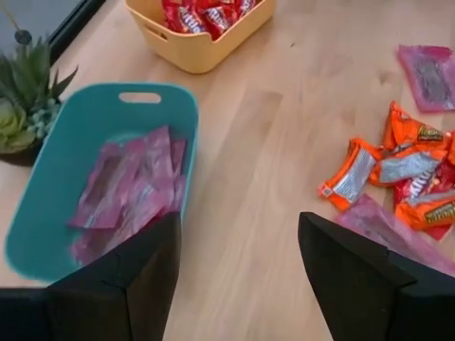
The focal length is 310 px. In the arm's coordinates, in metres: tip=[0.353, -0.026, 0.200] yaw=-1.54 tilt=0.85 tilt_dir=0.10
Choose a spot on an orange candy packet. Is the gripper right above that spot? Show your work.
Orange candy packet: pixel (427, 211)
Where the gripper would land: (244, 299)
Gap right in the image ≈ 0.178 m
Gap up in the image ≈ 0.073 m
Image right, in the arm's axes = (cos(yaw), sin(yaw)) = (cos(-1.54), sin(-1.54)) = (0.031, -1.000)
Image up, in the arm's axes = (-sin(yaw), cos(yaw)) = (1.000, 0.031)
Move = gap right × image right + gap up × image up = 0.178 × (0.031, -1.000) + 0.073 × (1.000, 0.031) = (0.079, -0.176) m
Target = tip + move = (0.353, -0.026) + (0.079, -0.176) = (0.432, -0.202) m
Length of the move = √(0.079² + (-0.176)²) = 0.193 m
Lined up (within 0.02 m)? 0.193 ≥ 0.02, so no
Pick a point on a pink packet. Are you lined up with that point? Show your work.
Pink packet: pixel (443, 93)
Where the gripper would land: (244, 299)
Gap right in the image ≈ 0.254 m
Gap up in the image ≈ 0.231 m
Image right, in the arm's axes = (cos(yaw), sin(yaw)) = (cos(-1.54), sin(-1.54)) = (0.031, -1.000)
Image up, in the arm's axes = (-sin(yaw), cos(yaw)) = (1.000, 0.031)
Move = gap right × image right + gap up × image up = 0.254 × (0.031, -1.000) + 0.231 × (1.000, 0.031) = (0.239, -0.247) m
Target = tip + move = (0.353, -0.026) + (0.239, -0.247) = (0.592, -0.273) m
Length of the move = √(0.239² + (-0.247)²) = 0.344 m
Lined up (within 0.02 m)? 0.344 ≥ 0.02, so no
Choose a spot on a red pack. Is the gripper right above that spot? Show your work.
Red pack: pixel (183, 20)
Where the gripper would land: (244, 299)
Gap right in the image ≈ -0.068 m
Gap up in the image ≈ 0.348 m
Image right, in the arm's axes = (cos(yaw), sin(yaw)) = (cos(-1.54), sin(-1.54)) = (0.031, -1.000)
Image up, in the arm's axes = (-sin(yaw), cos(yaw)) = (1.000, 0.031)
Move = gap right × image right + gap up × image up = -0.068 × (0.031, -1.000) + 0.348 × (1.000, 0.031) = (0.346, 0.079) m
Target = tip + move = (0.353, -0.026) + (0.346, 0.079) = (0.699, 0.053) m
Length of the move = √(0.346² + 0.079²) = 0.355 m
Lined up (within 0.02 m)? 0.355 ≥ 0.02, so no
